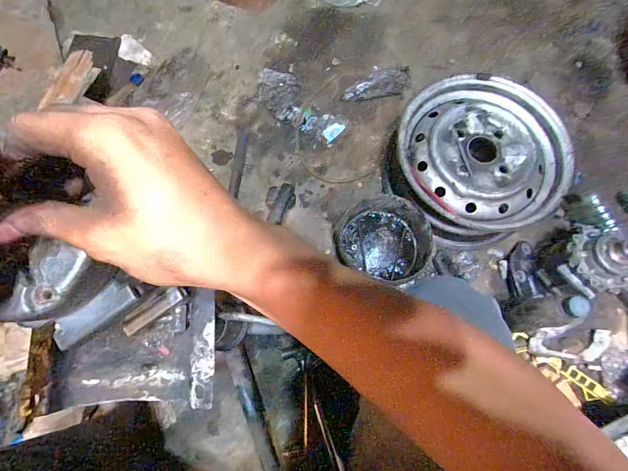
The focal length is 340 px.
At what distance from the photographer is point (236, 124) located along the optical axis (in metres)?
0.849

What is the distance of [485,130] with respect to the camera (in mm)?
706

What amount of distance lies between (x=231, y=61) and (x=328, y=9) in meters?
0.307

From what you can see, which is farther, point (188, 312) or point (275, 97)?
point (275, 97)

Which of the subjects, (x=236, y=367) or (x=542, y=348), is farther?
(x=542, y=348)

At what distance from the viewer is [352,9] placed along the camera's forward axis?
3.095 feet

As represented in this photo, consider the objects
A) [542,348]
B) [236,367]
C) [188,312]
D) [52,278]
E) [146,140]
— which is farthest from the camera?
[542,348]

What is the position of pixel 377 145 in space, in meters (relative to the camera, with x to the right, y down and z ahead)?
(0.155, -0.219, 0.838)

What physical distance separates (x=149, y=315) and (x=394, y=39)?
95.2cm

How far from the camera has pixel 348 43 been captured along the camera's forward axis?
0.942 meters

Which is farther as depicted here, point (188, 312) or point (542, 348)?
point (542, 348)

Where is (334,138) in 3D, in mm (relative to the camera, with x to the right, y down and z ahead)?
(51, -238, 850)

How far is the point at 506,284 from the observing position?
0.727 metres

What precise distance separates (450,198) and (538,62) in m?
0.485

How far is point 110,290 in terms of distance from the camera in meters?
0.237

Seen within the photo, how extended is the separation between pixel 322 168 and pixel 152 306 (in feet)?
1.931

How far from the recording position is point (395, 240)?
76.3 cm

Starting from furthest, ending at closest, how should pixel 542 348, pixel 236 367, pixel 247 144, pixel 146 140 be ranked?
pixel 247 144
pixel 542 348
pixel 236 367
pixel 146 140

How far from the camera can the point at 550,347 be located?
68.7 cm

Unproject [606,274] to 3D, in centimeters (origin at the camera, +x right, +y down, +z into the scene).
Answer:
(51.4, 6.8, 60.6)

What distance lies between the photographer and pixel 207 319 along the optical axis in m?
0.325

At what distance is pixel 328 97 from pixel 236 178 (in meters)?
0.313

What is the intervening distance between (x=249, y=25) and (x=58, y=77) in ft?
1.575
